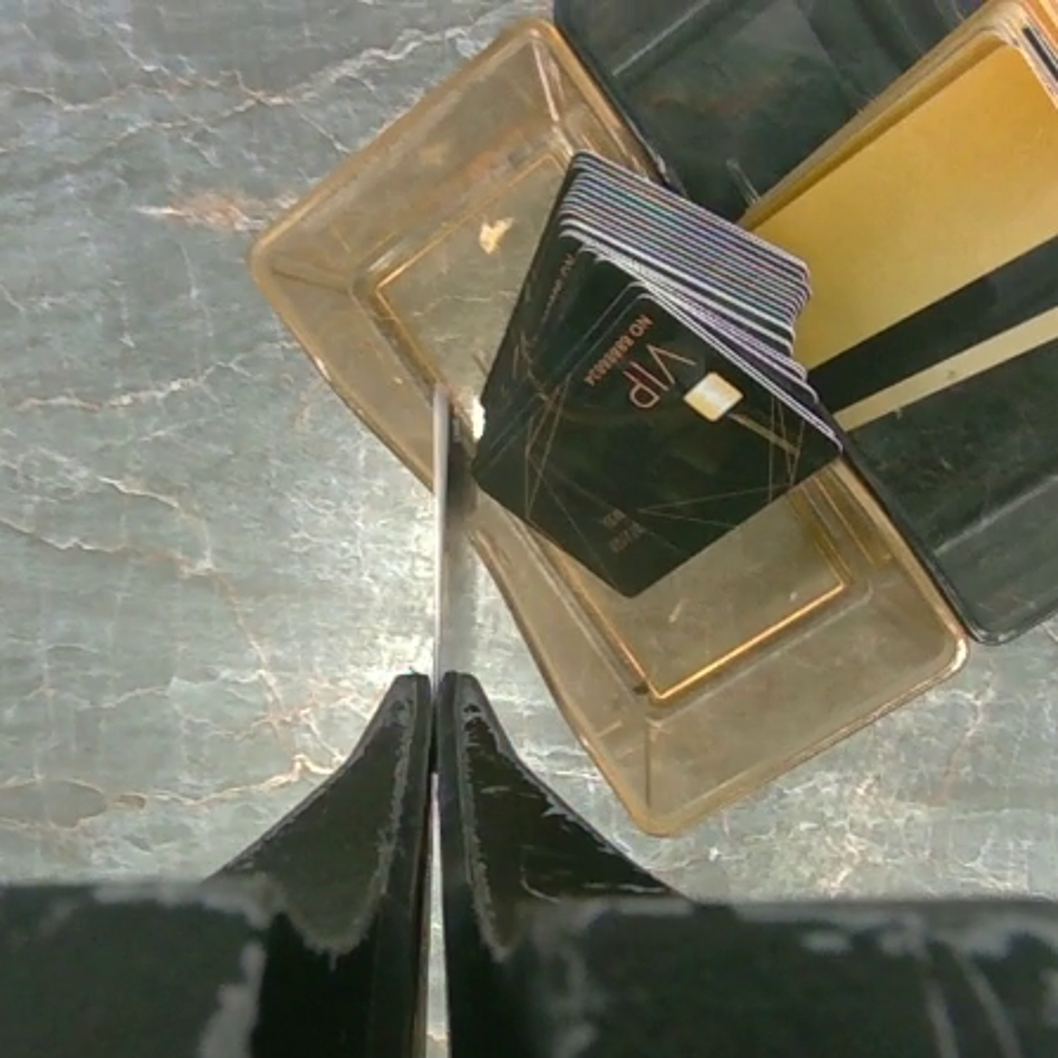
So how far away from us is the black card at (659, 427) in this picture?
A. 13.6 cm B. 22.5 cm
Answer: B
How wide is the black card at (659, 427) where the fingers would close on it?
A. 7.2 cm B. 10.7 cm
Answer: A
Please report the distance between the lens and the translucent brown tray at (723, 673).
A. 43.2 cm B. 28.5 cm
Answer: B
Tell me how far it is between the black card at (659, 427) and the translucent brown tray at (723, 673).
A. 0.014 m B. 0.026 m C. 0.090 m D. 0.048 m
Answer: C
